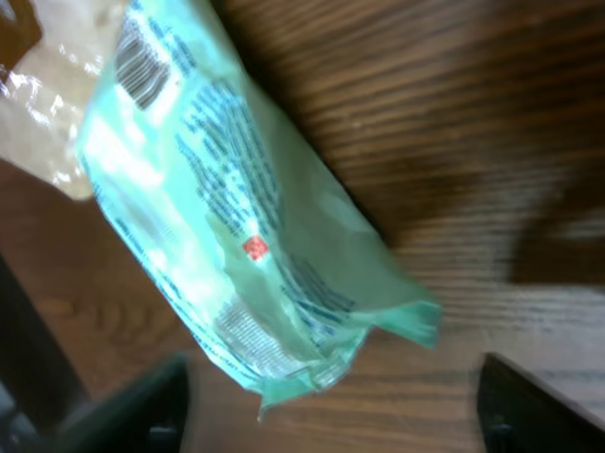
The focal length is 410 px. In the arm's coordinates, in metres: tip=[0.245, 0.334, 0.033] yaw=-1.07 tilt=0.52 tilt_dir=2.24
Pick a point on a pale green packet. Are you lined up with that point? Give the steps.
Pale green packet: pixel (257, 247)
Spot straight below the gripper: (346, 352)
Offset right in the picture ≈ -0.023 m
Offset up in the picture ≈ 0.024 m
Picture right, in the arm's axes = (cos(yaw), sin(yaw)) = (cos(-1.07), sin(-1.07)) = (0.480, -0.877)
Picture up, in the arm's axes = (-sin(yaw), cos(yaw)) = (0.877, 0.480)
Move = offset right · picture right + offset up · picture up = -0.023 · (0.480, -0.877) + 0.024 · (0.877, 0.480) = (0.010, 0.032) m
New position = tip + move = (0.245, 0.334) + (0.010, 0.032) = (0.255, 0.366) m
Distance to move = √(0.010² + 0.032²) = 0.034 m
Lined up (within 0.02 m)? 0.034 ≥ 0.02, so no
